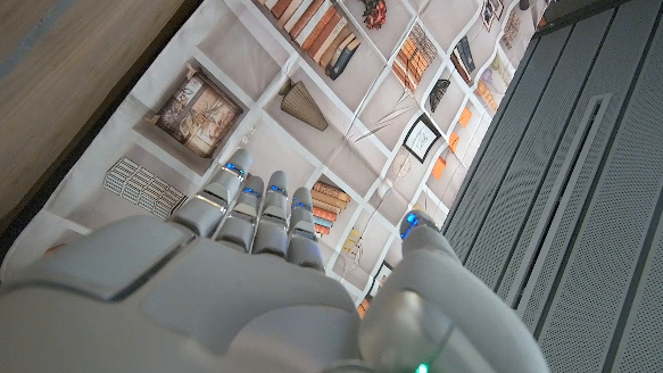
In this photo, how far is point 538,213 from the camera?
1.306 meters

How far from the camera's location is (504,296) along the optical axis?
47.93 inches

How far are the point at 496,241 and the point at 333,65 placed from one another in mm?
1267

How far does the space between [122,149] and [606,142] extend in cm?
187.5

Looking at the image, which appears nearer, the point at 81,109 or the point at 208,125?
the point at 81,109

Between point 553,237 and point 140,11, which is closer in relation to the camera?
point 140,11

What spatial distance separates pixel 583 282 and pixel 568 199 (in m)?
0.372

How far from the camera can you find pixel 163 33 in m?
0.470

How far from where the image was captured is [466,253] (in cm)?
145.4

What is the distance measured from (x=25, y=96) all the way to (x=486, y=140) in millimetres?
2060

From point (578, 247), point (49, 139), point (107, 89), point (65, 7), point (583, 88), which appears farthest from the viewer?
point (583, 88)

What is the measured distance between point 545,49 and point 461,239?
1399 millimetres

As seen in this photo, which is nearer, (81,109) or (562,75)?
(81,109)

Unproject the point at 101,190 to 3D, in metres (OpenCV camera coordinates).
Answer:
(-0.424, 0.007, 0.443)

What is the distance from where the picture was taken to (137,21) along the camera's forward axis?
38.5 cm

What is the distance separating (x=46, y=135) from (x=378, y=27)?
71.1cm

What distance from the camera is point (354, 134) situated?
26.16 inches

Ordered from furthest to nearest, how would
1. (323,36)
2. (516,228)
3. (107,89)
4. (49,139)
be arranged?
(516,228), (323,36), (107,89), (49,139)

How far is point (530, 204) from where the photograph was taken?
1360 mm

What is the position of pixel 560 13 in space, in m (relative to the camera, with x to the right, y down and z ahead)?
(1.568, -1.103, 1.854)

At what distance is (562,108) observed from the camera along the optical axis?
1515 mm

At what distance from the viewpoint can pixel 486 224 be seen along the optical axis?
146.7cm

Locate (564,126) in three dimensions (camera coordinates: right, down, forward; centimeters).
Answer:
(126.2, -29.8, 144.8)
